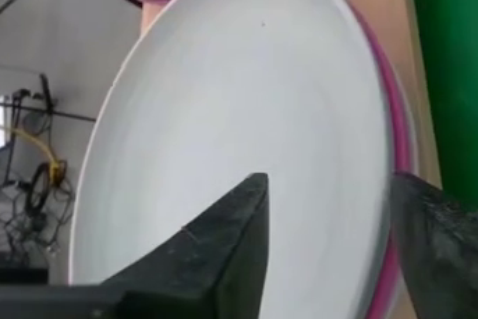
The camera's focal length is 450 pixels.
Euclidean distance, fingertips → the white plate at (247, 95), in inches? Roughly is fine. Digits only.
4
